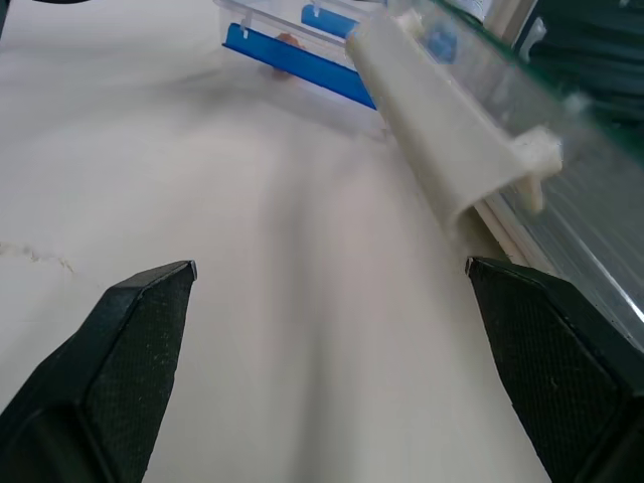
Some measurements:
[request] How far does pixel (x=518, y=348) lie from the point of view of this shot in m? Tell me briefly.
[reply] Depth: 0.077 metres.
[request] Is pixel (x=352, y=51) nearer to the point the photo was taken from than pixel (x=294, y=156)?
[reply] Yes
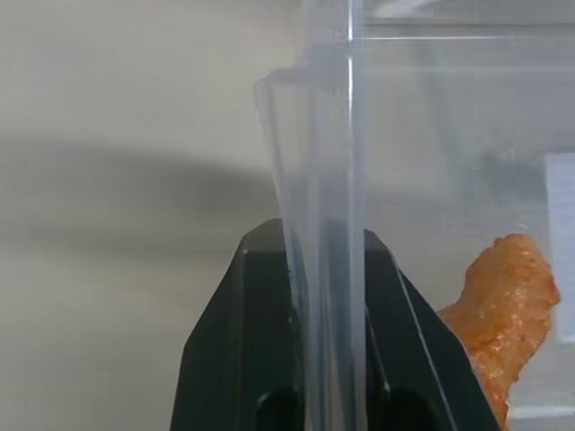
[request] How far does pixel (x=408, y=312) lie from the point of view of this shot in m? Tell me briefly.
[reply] Depth: 0.069 metres.
